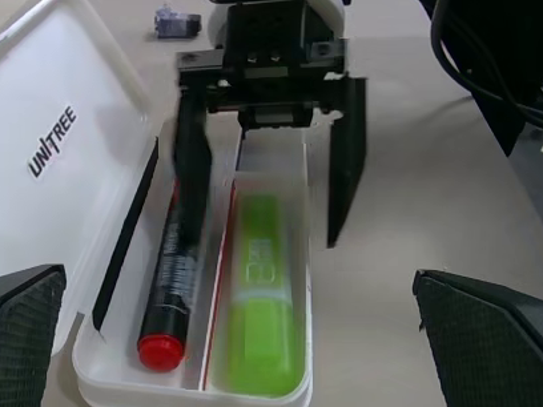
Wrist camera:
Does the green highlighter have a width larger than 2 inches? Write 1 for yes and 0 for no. 0
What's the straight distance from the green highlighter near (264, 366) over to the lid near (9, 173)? Approx. 4.3 inches
